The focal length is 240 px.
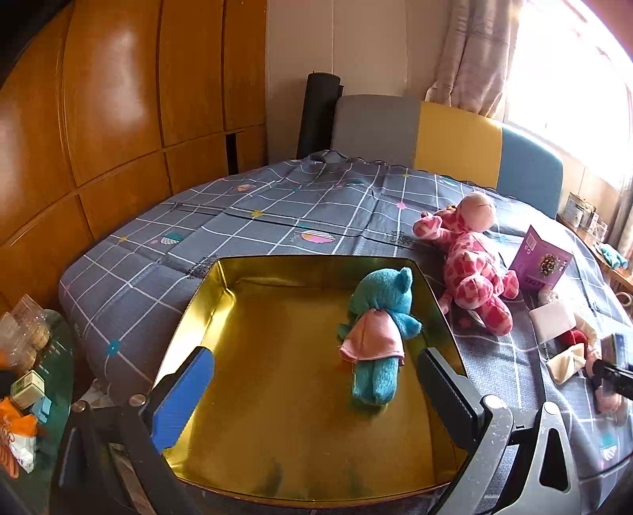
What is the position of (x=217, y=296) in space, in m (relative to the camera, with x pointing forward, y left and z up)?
(0.311, 0.131, -0.027)

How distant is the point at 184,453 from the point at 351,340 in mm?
204

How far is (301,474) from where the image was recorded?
154 millimetres

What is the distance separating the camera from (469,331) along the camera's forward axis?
273 mm

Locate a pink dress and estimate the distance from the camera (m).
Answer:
(376, 329), 0.230 m

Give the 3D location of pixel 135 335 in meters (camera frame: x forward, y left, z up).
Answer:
(0.259, 0.245, -0.081)

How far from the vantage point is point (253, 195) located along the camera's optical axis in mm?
629

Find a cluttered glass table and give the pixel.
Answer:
(61, 370)

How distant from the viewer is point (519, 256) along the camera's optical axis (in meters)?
0.339

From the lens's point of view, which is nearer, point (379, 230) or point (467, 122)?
point (379, 230)

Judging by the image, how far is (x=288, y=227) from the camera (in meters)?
0.482

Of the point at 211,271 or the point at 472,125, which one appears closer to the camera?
the point at 211,271

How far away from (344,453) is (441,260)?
0.359 metres

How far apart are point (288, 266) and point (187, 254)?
0.712 feet

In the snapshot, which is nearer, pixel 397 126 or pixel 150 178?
pixel 150 178

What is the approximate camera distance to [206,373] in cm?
9.6

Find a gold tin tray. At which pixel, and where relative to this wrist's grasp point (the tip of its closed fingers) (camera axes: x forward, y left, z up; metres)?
(222,293), offset (0.193, 0.129, 0.010)

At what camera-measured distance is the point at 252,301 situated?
31.8cm

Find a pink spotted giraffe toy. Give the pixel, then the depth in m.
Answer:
[471,269], 0.258 m

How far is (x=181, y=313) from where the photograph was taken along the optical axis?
0.296 metres

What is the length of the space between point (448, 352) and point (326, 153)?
0.978 metres
